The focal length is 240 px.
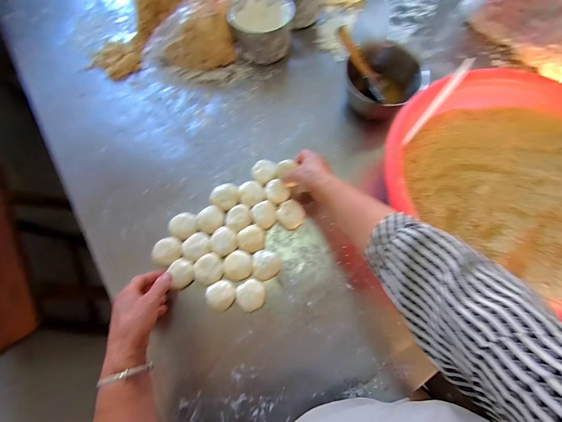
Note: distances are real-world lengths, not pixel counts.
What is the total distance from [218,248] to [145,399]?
0.796 feet

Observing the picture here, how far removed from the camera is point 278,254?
0.48 m

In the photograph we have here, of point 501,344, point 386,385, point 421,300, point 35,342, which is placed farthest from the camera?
point 35,342

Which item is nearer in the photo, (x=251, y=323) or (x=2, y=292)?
(x=251, y=323)

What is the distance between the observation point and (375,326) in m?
0.44

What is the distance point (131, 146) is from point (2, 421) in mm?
878

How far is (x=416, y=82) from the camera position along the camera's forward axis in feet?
1.72

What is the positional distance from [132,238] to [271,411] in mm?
413

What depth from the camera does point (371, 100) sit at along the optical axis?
0.50m

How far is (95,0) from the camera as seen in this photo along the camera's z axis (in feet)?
2.42

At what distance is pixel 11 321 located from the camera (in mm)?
630

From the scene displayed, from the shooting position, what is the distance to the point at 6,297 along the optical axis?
0.63m

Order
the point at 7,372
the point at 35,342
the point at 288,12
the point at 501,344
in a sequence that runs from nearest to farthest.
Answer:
1. the point at 501,344
2. the point at 288,12
3. the point at 7,372
4. the point at 35,342

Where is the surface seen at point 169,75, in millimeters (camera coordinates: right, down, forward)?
(-288, -351, 614)

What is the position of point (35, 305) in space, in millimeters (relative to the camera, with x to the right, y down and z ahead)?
(-665, 256, 643)

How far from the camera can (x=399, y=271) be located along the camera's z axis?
0.28 metres

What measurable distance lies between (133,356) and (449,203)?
0.55 meters

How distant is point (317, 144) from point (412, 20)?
0.50 m

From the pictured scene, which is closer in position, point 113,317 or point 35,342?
point 113,317

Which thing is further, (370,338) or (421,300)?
(370,338)

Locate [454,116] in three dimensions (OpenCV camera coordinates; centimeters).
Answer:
(34.4, -18.7, 47.1)

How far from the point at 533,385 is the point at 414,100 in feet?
1.31

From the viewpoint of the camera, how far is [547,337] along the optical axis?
0.17 meters
